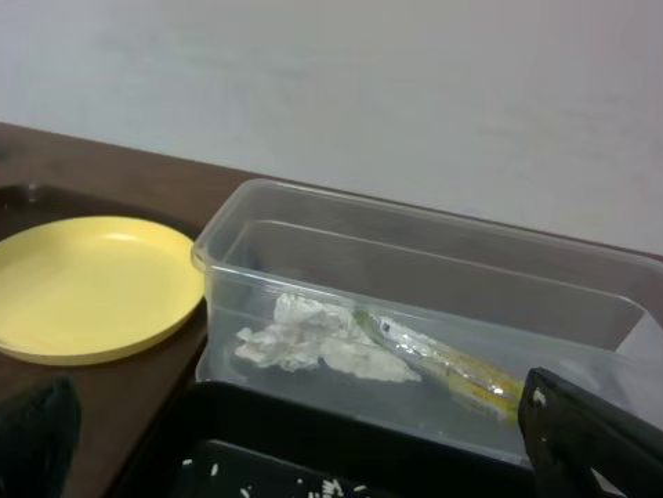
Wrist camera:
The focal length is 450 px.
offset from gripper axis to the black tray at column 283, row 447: Left: 0 cm, down: 14 cm
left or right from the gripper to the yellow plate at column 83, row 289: Left
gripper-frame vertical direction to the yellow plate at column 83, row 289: Down
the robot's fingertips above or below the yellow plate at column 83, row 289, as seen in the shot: Below
